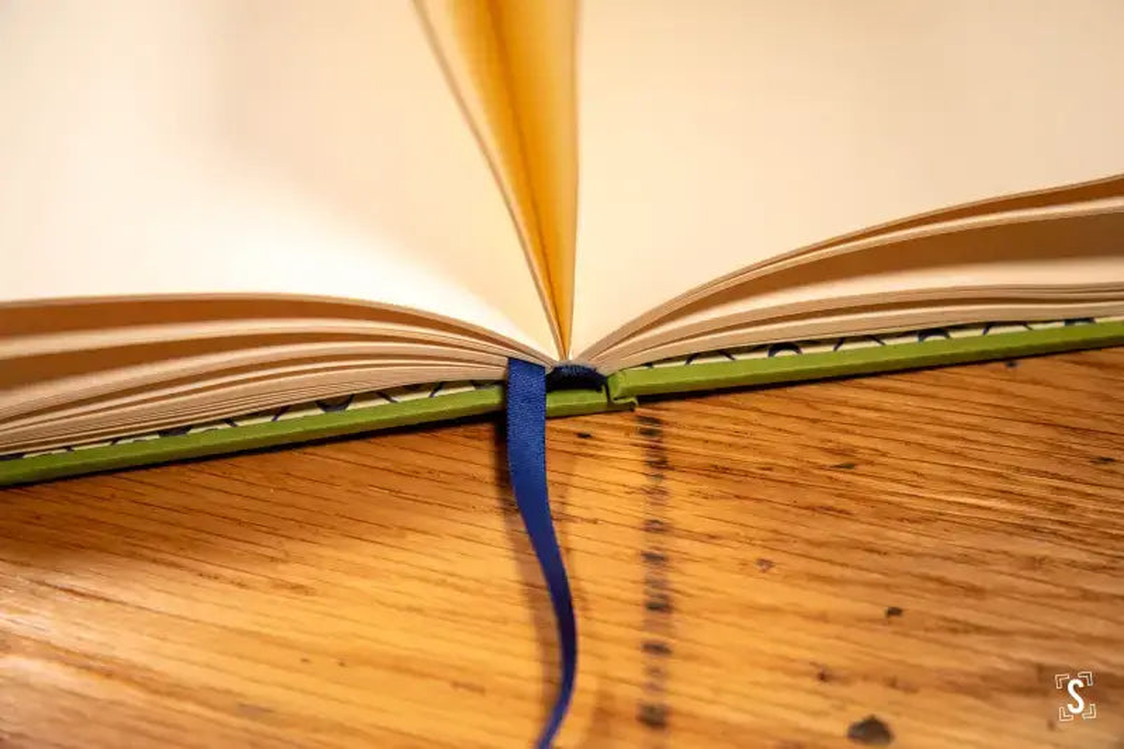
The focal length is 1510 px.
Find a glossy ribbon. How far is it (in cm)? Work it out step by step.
Position in the image: (541, 516)
Edge pixels: (516, 359), (552, 741)
Apparent size = √((552 - 516)² + (741 - 359)²) = 384 px
Real size ≈ 6.5 cm
Distance from the camera = focal length · real size / apparent size = 1510 · 6.5 / 384 = 25.6 cm
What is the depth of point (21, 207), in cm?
24.5
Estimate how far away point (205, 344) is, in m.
0.25
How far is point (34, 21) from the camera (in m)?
0.27
